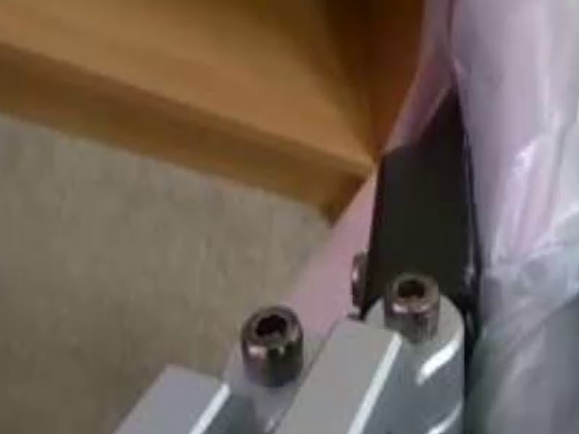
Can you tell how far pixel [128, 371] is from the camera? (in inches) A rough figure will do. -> It's roughly 19 in from the lens.
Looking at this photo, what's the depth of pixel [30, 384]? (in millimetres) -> About 463 mm from the camera.
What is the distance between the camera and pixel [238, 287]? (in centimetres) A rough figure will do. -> 54 cm or so.
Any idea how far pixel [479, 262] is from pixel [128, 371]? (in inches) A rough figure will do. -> 16 in
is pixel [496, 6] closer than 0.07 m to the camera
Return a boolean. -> false
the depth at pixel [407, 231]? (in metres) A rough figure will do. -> It's roughly 0.11 m from the lens.
